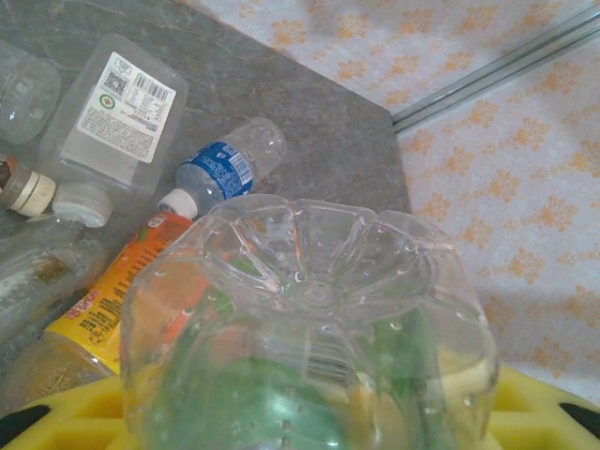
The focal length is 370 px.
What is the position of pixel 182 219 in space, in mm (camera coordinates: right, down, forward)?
(-94, -5, 306)

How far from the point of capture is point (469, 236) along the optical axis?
66.9 centimetres

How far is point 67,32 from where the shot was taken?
1.123 ft

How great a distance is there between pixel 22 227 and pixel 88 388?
0.268m

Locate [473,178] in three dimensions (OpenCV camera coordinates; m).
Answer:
(0.328, -0.087, 0.673)

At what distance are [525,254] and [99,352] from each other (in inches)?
24.41

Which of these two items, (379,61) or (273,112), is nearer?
(273,112)

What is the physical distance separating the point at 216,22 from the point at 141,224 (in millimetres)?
305

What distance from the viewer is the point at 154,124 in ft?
1.053

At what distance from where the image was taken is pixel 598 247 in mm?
530

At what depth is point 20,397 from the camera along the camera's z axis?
0.243m

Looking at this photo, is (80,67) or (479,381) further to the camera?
(80,67)

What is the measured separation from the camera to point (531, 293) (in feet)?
1.924

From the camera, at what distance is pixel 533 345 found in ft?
1.888

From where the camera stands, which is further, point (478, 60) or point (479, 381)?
point (478, 60)

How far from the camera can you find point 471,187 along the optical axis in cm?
67.6

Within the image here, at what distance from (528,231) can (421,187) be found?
0.214 meters

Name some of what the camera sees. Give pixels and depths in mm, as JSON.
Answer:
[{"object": "blue-labelled bottle", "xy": [220, 169], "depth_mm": 344}, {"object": "white label", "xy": [123, 107], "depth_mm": 306}]
